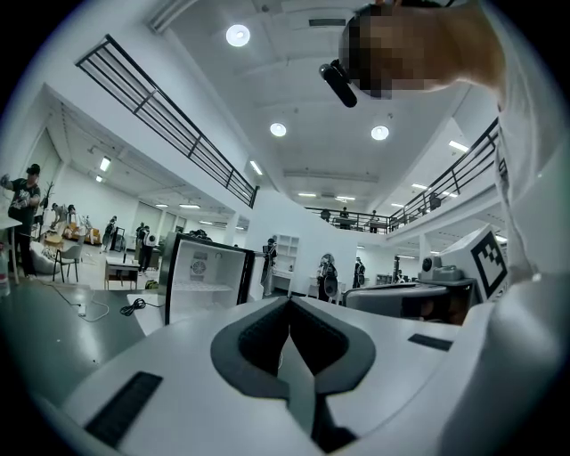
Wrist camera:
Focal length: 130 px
**How far apart are point x=367, y=223 and point x=296, y=119 in real space, point to point (feet)? Number only.**
16

**Tell me which of point x=270, y=164 and point x=296, y=119 is more distant from the lens.**
point x=270, y=164

**Estimate how far from the lens point x=367, y=223 is. Measure in feet. Number only.**
18

**Guess how far point x=255, y=156 is from the lens. Measure in feet. Number only.**
15

**At what distance from the camera does point x=350, y=276 appear (feet)? Number only.**
12

**Distance of point x=288, y=131 from the lens (feet)? Number only.**
13

